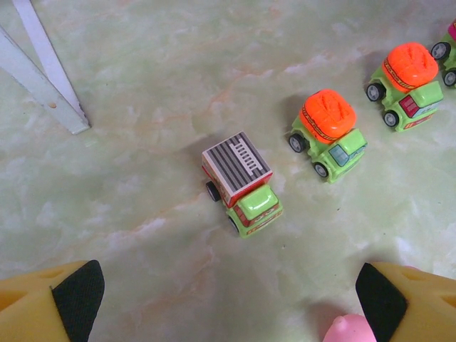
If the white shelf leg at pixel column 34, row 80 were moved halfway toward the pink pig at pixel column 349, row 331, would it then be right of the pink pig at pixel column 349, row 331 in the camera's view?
no

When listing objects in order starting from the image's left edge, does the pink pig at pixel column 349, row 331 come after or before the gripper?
after

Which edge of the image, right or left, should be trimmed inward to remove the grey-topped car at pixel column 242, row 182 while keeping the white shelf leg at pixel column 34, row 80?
right

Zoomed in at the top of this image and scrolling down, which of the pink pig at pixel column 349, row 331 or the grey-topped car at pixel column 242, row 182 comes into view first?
the grey-topped car

